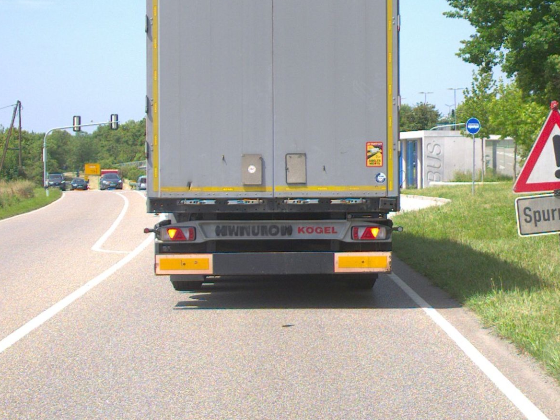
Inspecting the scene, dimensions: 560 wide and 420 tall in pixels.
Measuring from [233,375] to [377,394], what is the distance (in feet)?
4.41

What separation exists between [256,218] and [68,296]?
2.57 meters

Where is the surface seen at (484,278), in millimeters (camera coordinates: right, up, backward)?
(2374, -788, -19077)

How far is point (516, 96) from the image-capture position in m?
70.0

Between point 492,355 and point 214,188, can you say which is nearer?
point 492,355

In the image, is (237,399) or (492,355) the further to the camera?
(492,355)

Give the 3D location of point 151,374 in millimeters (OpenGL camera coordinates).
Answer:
(-904, -1149, -11599)

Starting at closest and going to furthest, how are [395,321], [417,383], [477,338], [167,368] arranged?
[417,383], [167,368], [477,338], [395,321]

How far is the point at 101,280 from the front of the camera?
20.4 meters

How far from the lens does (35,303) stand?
1754cm

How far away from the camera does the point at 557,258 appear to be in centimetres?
2261

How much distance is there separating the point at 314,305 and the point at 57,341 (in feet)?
12.6

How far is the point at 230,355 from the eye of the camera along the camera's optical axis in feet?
41.5

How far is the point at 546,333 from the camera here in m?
13.4

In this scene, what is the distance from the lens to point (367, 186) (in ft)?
52.6

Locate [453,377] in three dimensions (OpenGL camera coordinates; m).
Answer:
(1.21, -1.16, -11.45)

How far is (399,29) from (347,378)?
5.13m

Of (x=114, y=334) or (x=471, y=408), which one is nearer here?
(x=471, y=408)

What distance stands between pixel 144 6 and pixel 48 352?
4303 millimetres

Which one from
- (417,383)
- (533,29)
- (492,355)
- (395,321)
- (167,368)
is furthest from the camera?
(533,29)

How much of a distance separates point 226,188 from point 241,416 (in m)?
6.45

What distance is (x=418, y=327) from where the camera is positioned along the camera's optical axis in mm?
14759

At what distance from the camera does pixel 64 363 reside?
12.2 m
